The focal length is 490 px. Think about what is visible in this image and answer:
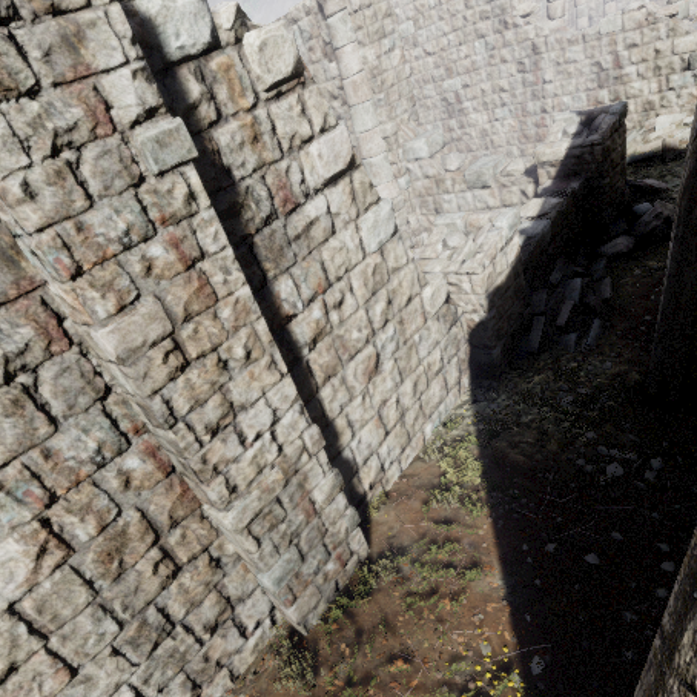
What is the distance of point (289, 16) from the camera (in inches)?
511

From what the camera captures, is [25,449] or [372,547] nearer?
[25,449]

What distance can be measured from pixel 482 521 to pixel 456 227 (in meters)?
4.74

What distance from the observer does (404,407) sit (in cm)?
702

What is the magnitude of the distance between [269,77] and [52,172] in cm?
236

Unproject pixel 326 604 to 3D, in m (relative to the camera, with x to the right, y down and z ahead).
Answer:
(-0.27, 3.04, 5.56)

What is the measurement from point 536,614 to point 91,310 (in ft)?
16.1

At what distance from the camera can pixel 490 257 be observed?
7.52m

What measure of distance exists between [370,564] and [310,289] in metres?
3.45

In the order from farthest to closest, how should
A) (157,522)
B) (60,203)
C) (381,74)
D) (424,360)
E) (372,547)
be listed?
(381,74)
(424,360)
(372,547)
(157,522)
(60,203)

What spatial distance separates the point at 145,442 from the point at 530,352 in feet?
21.6

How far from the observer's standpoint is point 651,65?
1472 cm

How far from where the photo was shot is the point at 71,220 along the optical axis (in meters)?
3.10

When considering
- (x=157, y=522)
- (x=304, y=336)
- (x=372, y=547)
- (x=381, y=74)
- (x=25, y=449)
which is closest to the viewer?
(x=25, y=449)

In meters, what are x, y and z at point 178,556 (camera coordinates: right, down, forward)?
(-1.62, 1.99, 4.41)

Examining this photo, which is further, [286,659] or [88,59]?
[286,659]

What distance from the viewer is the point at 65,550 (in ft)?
11.9

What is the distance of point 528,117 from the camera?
17339 mm

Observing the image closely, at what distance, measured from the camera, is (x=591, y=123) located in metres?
11.1

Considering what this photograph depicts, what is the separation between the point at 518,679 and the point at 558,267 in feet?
24.5

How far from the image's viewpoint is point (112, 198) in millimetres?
3292

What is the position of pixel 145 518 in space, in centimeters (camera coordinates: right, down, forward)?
(-180, 151, 411)
